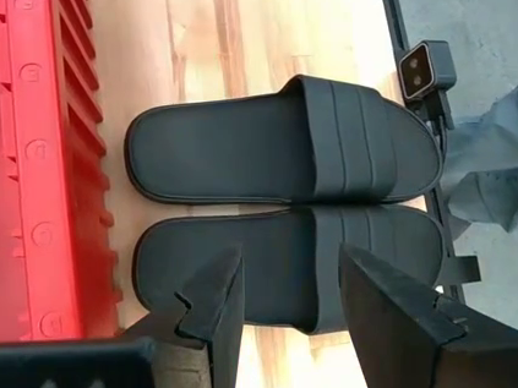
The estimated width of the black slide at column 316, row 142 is 10.3 cm.
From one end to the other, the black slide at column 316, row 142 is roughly 28.1 cm.
